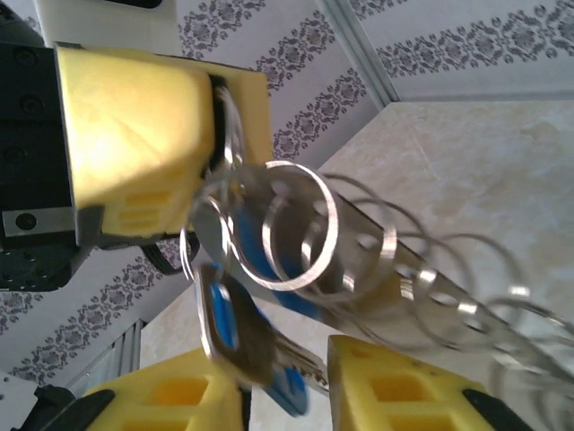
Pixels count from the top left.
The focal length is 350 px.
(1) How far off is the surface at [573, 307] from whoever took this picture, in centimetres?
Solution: 26.6
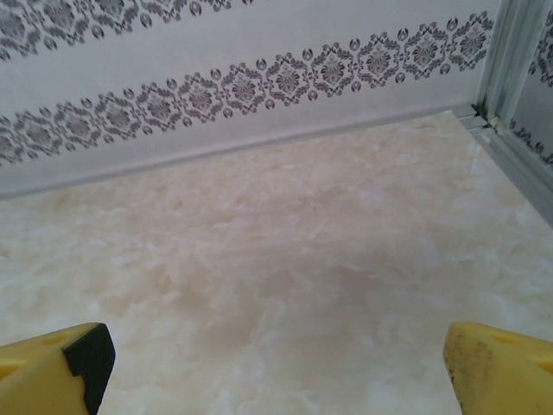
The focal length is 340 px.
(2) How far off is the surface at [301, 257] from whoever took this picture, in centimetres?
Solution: 33.2
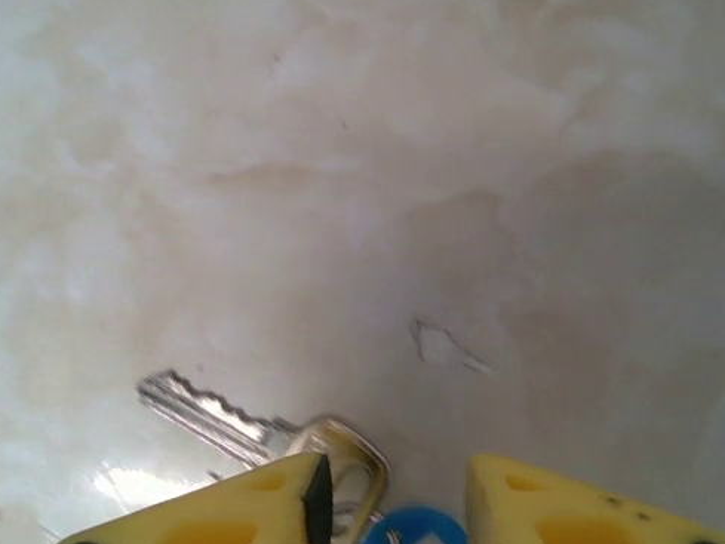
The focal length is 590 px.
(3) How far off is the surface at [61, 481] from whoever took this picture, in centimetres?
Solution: 12.5
